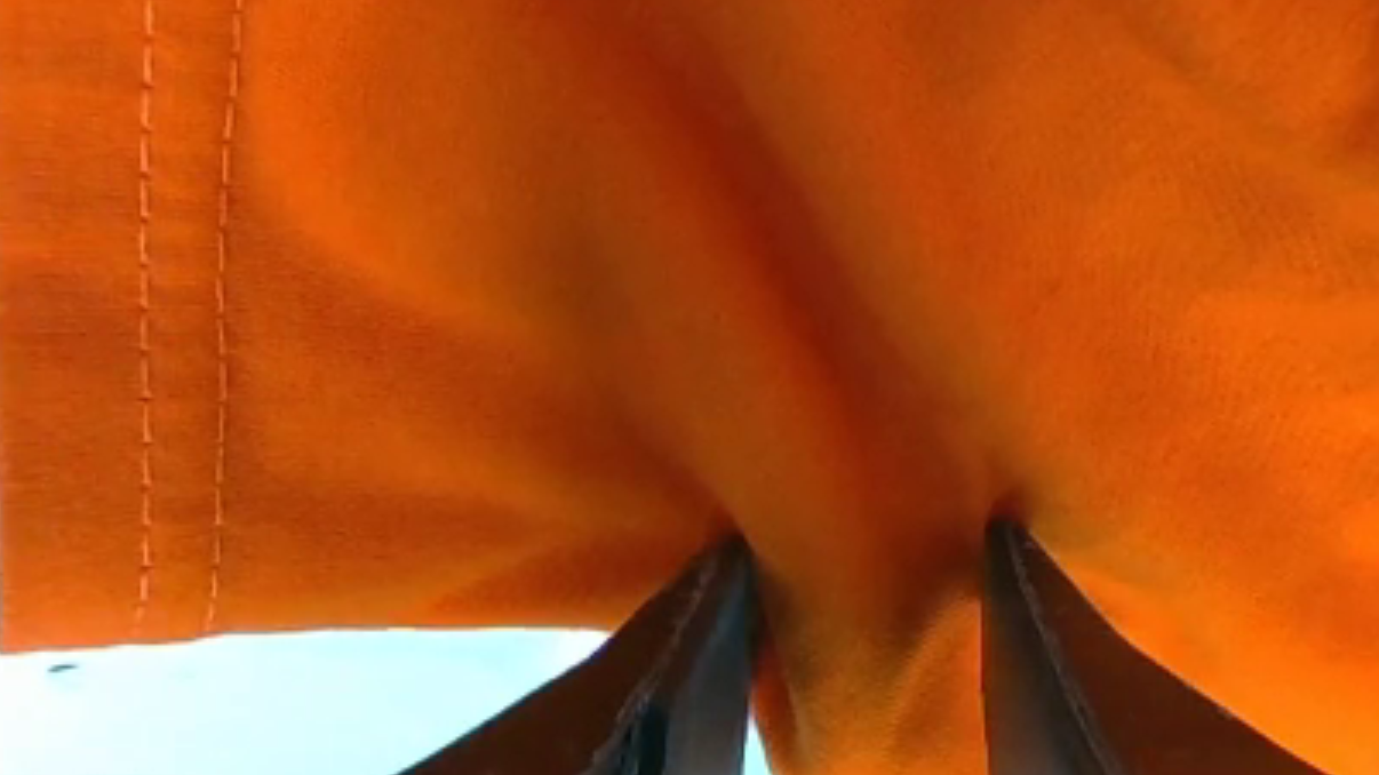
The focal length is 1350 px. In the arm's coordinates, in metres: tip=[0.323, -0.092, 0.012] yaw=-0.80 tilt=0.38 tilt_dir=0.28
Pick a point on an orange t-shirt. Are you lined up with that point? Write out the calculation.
Orange t-shirt: at (890, 87)
Spot straight below the gripper: (858, 564)
Offset right in the picture: about 0.003 m
Offset up in the picture: about 0.054 m
Picture right, in the arm's axes = (cos(yaw), sin(yaw)) = (cos(-0.80), sin(-0.80)) = (0.697, -0.717)
Picture up, in the arm's axes = (-sin(yaw), cos(yaw)) = (0.717, 0.697)
Move = offset right * picture right + offset up * picture up = 0.003 * (0.697, -0.717) + 0.054 * (0.717, 0.697) = (0.041, 0.035) m
New position = tip + move = (0.323, -0.092) + (0.041, 0.035) = (0.364, -0.057) m
Length of the move = sqrt(0.041^2 + 0.035^2) = 0.054 m
Lined up (within 0.02 m)? 0.054 >= 0.02, so no
